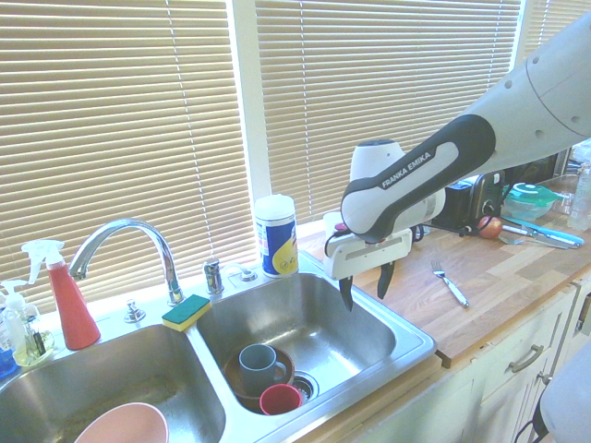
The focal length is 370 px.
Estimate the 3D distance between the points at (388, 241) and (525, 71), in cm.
40.7
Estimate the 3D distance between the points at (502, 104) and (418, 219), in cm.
21.7
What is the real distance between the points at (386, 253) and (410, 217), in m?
0.20
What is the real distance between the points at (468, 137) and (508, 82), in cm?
7.1
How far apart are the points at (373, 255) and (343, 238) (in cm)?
7.9
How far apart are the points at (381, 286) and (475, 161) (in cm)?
43.9
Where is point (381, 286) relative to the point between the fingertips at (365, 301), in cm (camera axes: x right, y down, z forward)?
3.7, -3.1, 0.3
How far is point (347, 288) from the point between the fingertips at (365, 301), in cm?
8.2
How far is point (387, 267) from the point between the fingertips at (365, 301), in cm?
9.1
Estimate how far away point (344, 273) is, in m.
0.71
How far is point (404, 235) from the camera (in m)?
0.75
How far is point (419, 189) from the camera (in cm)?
46.8
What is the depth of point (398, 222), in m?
0.54
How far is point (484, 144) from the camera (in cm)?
40.4
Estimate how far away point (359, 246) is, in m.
0.70
